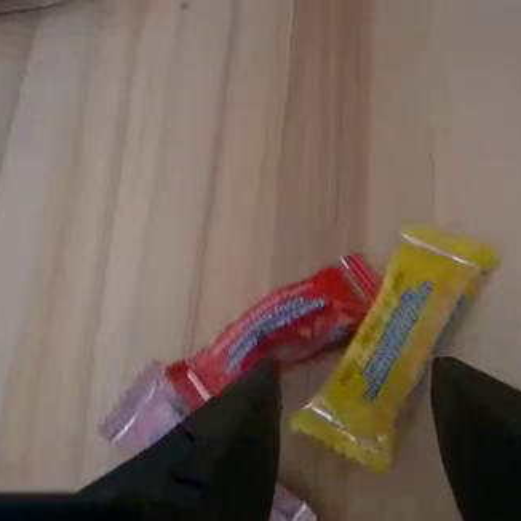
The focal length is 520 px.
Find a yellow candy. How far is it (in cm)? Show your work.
Pixel: (438, 266)
Edges: (336, 449), (450, 236)
Size in the image = sqrt((450 - 336)^2 + (449 - 236)^2) = 242 px
True size ≈ 6.1 cm
Depth = focal length * true size / size in the image = 520 * 6.1 / 242 = 13.1 cm
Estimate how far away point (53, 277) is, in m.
0.176
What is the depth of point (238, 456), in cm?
6.9
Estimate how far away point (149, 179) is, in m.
0.175
